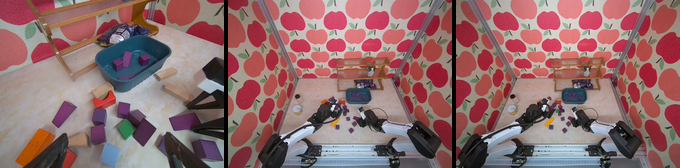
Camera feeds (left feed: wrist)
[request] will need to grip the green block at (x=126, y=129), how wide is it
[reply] That'd be about 3.1 cm.
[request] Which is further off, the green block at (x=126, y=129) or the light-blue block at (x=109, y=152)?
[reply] That would be the green block.
